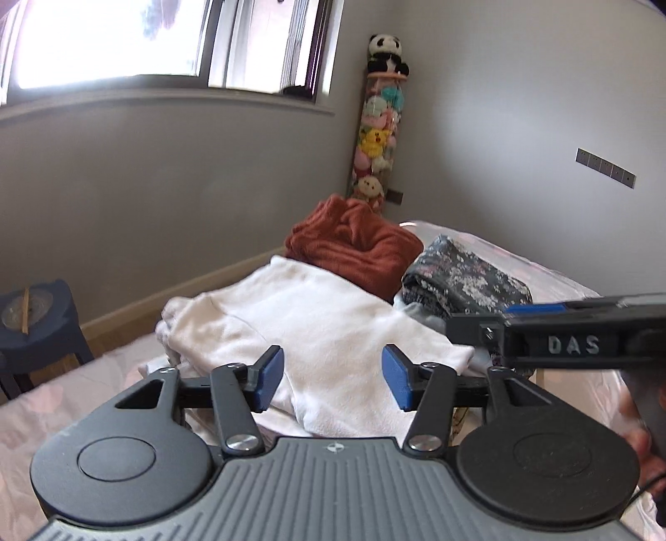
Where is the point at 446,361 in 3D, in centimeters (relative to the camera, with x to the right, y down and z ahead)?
(11.6, 8.6, 30.2)

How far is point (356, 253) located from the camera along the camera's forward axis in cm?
54.6

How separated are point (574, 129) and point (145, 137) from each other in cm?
221.9

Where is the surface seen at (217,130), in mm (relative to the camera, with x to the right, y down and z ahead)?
(-505, -639, 1165)

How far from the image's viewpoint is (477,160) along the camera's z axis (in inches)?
68.42

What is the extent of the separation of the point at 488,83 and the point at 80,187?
7.217ft

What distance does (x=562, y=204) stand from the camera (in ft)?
4.892

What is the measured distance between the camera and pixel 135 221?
3.365ft

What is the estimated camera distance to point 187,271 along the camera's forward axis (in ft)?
4.419

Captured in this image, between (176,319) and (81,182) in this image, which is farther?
(81,182)

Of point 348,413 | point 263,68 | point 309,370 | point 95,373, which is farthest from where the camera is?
point 263,68

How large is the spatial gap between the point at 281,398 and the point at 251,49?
2.065 meters

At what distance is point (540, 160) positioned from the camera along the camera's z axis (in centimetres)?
150.3

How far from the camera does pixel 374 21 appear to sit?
5.231 ft

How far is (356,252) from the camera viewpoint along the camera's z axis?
55.1cm

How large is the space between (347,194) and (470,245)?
1.258 meters

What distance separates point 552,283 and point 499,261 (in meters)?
0.217

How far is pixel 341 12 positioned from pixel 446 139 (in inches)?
42.18

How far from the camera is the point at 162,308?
4.213ft

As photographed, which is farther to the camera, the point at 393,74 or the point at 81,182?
the point at 393,74

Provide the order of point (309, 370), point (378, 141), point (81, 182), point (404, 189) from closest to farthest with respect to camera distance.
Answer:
1. point (309, 370)
2. point (81, 182)
3. point (378, 141)
4. point (404, 189)

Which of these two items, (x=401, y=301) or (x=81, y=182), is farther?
(x=81, y=182)

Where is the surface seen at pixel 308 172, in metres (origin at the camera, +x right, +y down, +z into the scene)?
(-0.157, -0.625, 1.770)
